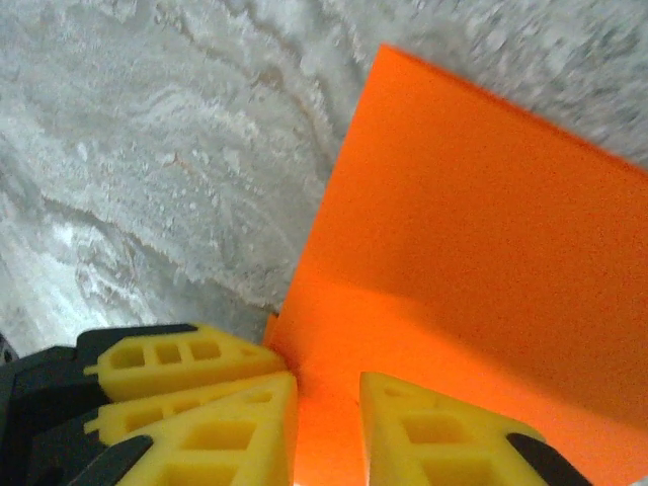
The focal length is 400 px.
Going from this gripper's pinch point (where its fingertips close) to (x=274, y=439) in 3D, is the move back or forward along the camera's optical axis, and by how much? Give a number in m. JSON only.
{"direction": "back", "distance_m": 0.030}

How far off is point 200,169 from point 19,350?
46.4 centimetres

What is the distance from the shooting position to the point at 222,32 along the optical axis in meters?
0.129

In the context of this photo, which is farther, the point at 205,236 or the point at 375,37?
the point at 205,236

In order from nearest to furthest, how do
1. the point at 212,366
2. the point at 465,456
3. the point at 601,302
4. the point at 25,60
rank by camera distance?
the point at 465,456
the point at 601,302
the point at 212,366
the point at 25,60

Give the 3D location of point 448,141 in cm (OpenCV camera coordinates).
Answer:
(2.8, -2.3, 8.9)

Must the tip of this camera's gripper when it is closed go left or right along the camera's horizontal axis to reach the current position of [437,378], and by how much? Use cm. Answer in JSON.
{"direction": "right", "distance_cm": 2.9}

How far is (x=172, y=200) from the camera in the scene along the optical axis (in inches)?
6.84

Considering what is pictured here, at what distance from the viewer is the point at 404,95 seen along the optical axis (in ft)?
0.306

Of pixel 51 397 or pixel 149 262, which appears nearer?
pixel 51 397

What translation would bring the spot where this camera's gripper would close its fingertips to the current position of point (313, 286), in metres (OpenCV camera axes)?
(-0.005, -0.022, 0.033)

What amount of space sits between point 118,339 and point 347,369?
0.079 metres

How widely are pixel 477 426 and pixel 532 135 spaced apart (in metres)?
0.057

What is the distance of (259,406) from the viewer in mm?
74

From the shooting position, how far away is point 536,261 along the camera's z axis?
0.275 ft

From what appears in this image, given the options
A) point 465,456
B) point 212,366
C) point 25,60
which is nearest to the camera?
point 465,456

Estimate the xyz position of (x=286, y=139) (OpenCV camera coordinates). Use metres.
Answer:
(-0.012, -0.033, 0.125)

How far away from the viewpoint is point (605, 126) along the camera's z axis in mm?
75

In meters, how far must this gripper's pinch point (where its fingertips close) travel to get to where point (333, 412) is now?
0.052

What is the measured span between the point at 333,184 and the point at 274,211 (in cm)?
3.2

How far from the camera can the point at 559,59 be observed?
0.077m

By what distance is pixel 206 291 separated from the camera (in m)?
0.176

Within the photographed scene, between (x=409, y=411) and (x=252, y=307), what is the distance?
3.86 inches

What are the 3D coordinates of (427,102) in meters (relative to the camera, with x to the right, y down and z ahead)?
(0.023, -0.032, 0.090)

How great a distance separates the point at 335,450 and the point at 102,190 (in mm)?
177

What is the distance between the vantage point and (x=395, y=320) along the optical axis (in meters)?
0.110

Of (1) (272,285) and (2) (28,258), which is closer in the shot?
(1) (272,285)
